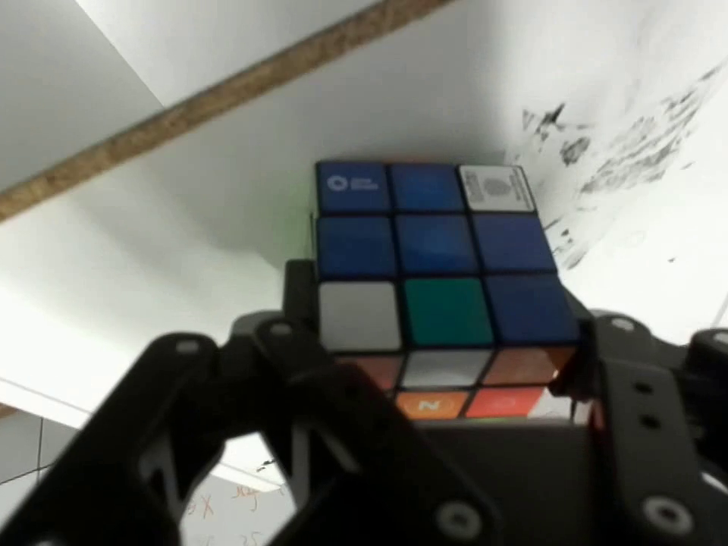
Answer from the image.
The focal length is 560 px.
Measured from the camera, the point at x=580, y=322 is 13.4 cm away.
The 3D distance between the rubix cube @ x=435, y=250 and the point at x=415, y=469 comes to 7.6 cm.
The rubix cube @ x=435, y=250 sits 14.2 cm from the camera.
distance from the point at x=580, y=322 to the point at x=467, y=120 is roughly 6.1 cm
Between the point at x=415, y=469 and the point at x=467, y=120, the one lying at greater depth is the point at x=467, y=120.
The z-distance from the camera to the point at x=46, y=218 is 13.9 cm.
